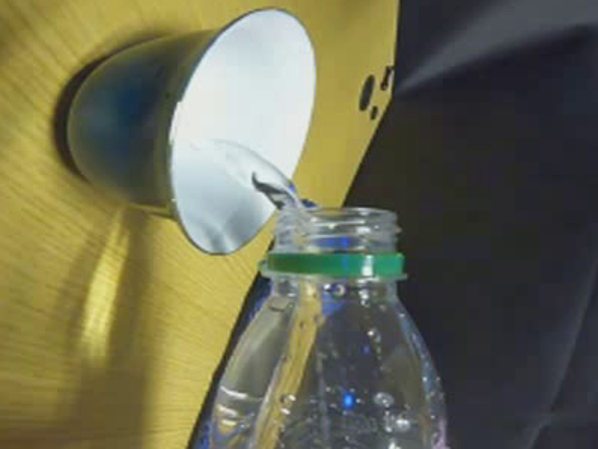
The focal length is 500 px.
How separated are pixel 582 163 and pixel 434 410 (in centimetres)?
64.3

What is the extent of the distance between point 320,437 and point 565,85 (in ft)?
2.38

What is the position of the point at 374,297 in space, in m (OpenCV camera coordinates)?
(0.017, 0.019, 0.112)

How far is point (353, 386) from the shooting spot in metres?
0.10

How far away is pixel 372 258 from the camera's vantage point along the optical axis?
0.363 ft

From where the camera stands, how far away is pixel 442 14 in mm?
678

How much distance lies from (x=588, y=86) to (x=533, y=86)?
0.277 ft

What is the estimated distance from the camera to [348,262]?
0.11 m

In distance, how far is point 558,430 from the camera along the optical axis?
438mm

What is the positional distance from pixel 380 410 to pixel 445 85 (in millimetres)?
684

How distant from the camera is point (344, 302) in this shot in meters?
0.11

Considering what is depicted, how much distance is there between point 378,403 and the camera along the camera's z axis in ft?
0.33

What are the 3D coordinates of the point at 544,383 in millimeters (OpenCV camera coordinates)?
(276, 183, 478)

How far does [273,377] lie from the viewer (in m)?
0.10
